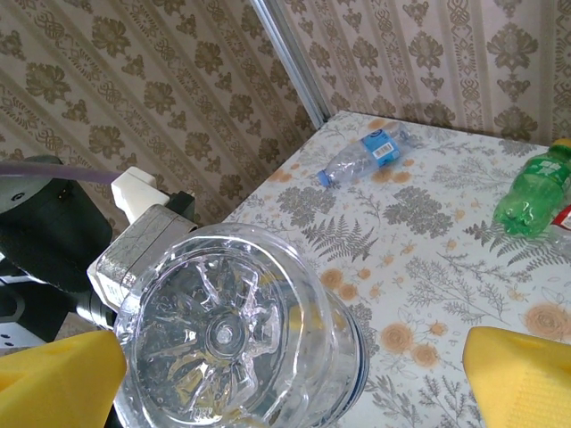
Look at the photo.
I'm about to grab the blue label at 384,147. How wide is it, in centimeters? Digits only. 4.7
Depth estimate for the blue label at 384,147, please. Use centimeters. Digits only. 66.2
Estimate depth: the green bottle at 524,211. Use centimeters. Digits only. 44.2
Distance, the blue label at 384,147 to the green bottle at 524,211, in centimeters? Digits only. 28.0
